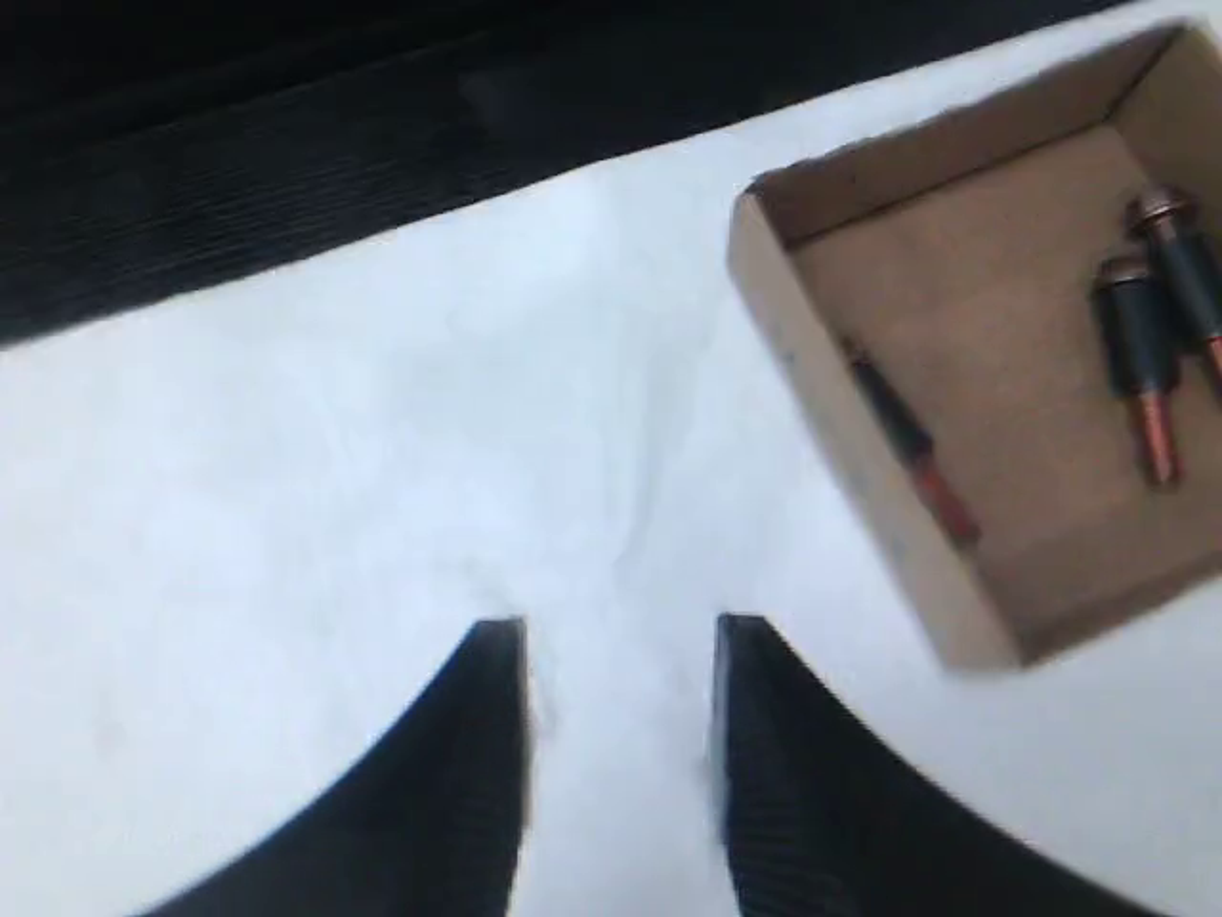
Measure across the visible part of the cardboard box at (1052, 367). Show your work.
Actual size: about 17.1 cm
Edges: (956, 111), (1143, 610)
Apparent size = sqrt((1143 - 956)^2 + (610 - 111)^2) = 533 px
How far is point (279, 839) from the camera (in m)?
0.07
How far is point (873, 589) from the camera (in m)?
0.30
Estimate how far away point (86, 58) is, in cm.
39.7
